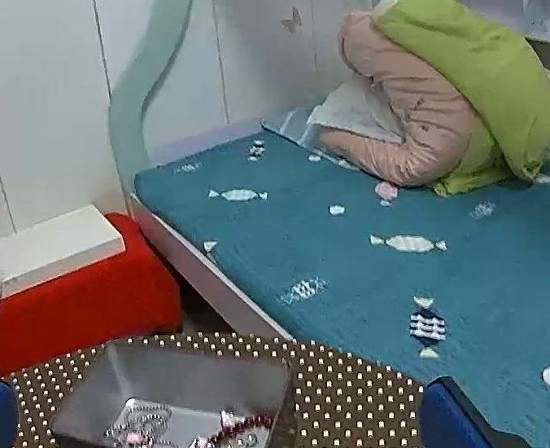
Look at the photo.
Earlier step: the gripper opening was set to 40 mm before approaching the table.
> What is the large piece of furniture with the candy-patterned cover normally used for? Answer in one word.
Sleeping
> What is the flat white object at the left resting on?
The red stool
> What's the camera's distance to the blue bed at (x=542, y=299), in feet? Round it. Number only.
3
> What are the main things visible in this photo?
Bed, bedding, red stool, white box, dotted table, grey bin, beaded jewelry
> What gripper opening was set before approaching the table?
The gripper opening was set to 40 mm.
